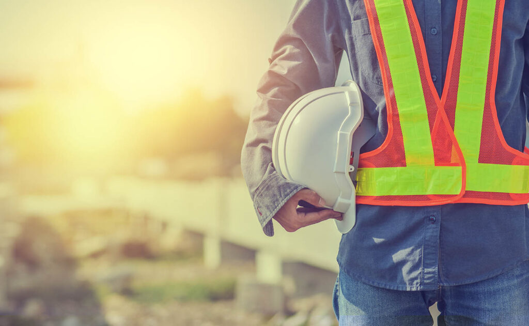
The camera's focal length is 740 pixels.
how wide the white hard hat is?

0.20 meters

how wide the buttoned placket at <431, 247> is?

0.03 meters

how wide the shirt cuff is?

0.06 meters

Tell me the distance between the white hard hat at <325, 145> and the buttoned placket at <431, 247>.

0.28 meters

